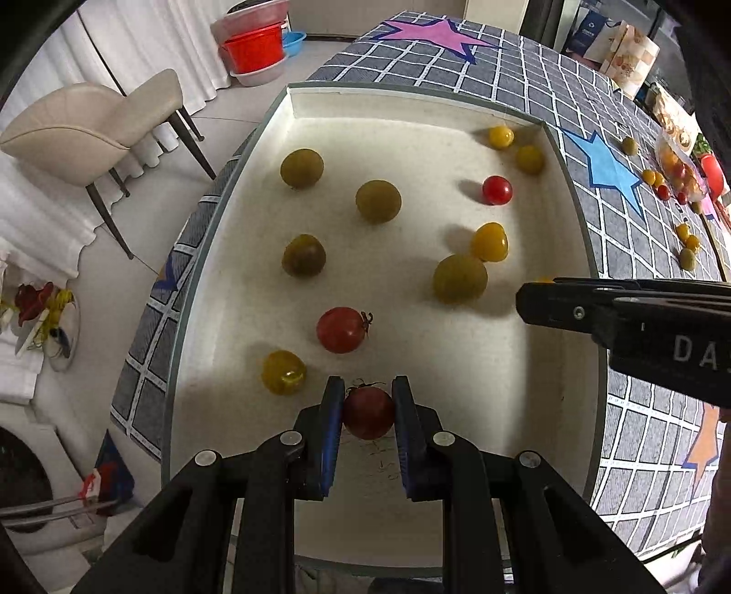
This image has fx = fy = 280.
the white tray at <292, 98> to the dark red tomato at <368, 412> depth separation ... 6.6 cm
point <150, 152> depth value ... 85.9 cm
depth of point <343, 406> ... 10.8 cm
